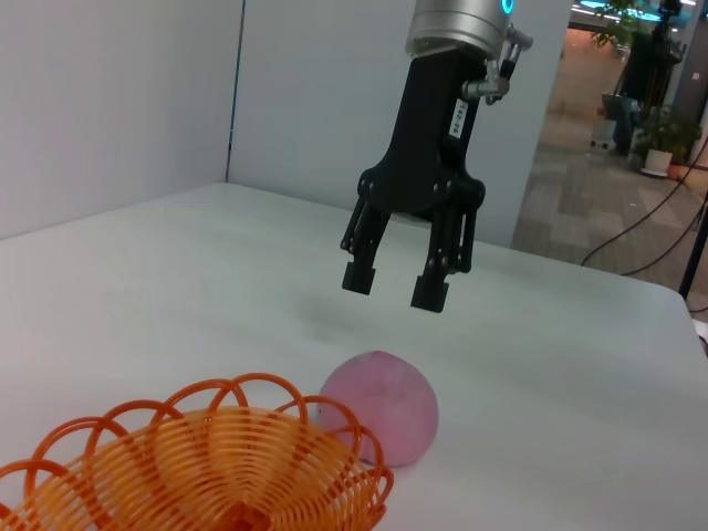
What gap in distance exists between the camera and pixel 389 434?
32.9cm

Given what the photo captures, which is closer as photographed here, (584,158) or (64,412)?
(64,412)

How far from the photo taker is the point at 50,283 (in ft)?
1.609

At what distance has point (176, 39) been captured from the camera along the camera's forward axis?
2.327ft

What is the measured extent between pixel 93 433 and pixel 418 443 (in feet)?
0.508

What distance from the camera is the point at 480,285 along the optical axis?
0.633 meters

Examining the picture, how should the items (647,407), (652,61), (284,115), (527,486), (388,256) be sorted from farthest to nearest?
(652,61)
(284,115)
(388,256)
(647,407)
(527,486)

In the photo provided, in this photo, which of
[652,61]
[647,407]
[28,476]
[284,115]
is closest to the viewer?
[28,476]

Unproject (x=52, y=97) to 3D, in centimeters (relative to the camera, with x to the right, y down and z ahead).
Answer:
(-24.4, -14.2, 56.6)

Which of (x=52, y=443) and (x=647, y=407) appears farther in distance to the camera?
(x=647, y=407)

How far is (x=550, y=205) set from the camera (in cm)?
357.5

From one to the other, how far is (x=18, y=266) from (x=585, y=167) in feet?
15.019

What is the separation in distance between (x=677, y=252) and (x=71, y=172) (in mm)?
3108

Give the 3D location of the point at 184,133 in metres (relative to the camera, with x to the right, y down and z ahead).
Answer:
(-0.183, -0.153, 0.764)

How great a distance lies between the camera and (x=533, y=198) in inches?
143.23

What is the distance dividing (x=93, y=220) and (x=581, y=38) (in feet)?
13.969

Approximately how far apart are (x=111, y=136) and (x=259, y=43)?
10.44 inches

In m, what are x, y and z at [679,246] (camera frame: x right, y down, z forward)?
(1.601, -0.108, 3.272)

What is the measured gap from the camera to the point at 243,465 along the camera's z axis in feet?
0.954

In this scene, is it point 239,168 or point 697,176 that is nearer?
point 239,168

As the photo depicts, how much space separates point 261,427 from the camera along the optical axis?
0.982 feet

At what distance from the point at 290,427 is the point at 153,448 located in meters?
0.059

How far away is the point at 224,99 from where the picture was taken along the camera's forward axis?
0.828 m
